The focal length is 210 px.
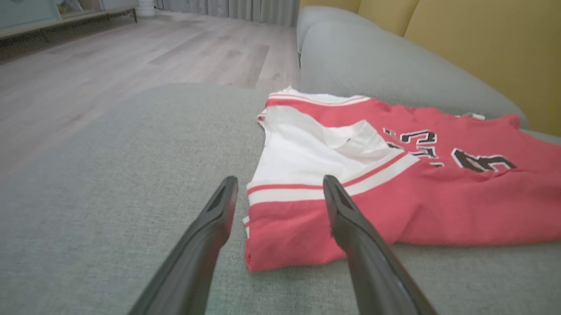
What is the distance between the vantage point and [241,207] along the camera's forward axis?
0.157m

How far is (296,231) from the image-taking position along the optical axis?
4.83 inches

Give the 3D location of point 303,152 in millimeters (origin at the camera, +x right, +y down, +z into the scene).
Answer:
(20, -12, 185)

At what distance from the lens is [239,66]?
150.3cm

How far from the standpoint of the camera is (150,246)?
0.130m

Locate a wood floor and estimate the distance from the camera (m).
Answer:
[132, 52], 1.473 m

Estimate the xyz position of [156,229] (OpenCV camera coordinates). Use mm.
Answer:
(-81, 41, 139)

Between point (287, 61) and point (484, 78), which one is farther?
point (287, 61)

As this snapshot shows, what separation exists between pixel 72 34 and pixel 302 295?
260.3 cm

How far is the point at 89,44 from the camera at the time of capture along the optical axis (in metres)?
1.514

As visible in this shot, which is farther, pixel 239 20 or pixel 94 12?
pixel 239 20

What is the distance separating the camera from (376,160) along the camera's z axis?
0.182m

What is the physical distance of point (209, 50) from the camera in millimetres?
1720

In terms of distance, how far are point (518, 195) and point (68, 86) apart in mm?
1566

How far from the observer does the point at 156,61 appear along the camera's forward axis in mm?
1394

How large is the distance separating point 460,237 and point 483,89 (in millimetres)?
675

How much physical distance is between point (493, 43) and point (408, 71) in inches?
17.88

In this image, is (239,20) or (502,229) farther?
(239,20)
